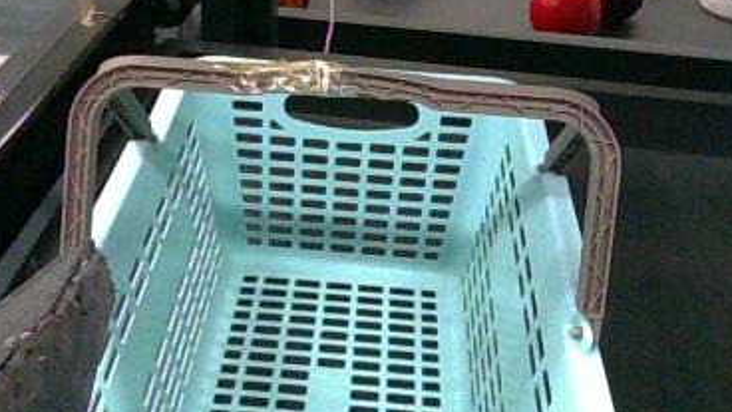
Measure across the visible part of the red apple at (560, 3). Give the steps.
Physical size ≈ 9.6 cm
Edge pixels: (530, 3), (601, 3)
Size in pixels = 601 − 530 = 71 px
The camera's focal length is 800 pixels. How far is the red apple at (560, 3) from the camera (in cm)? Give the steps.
Depth = focal length × physical size ÷ size in pixels = 800 × 9.6 ÷ 71 = 108.2 cm
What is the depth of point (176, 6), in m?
0.945
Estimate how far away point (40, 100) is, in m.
0.675
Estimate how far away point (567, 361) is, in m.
0.412
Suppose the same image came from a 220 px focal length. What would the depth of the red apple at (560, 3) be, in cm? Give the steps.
Depth = focal length × physical size ÷ size in pixels = 220 × 9.6 ÷ 71 = 29.7 cm
